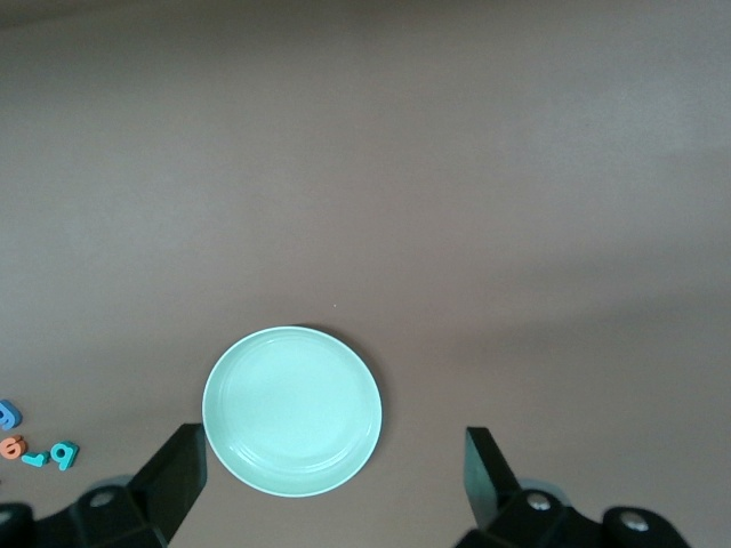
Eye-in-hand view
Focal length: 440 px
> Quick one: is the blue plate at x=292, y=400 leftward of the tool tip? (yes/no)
Yes.
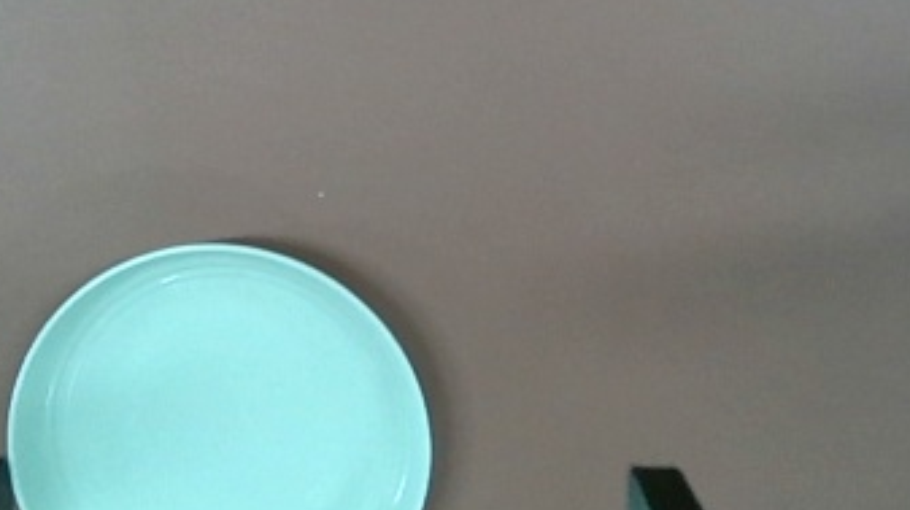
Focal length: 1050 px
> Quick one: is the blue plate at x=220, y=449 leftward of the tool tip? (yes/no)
Yes.
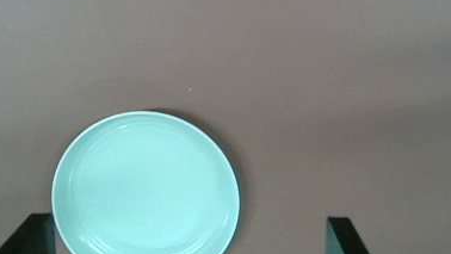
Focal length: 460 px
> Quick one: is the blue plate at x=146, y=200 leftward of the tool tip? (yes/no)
Yes.
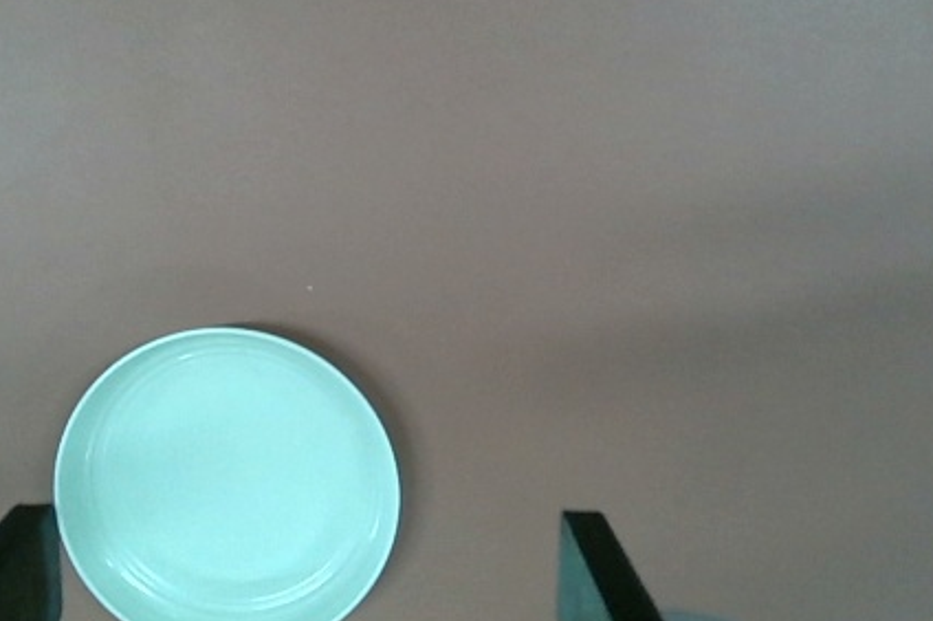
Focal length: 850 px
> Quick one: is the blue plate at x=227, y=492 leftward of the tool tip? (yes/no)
Yes.
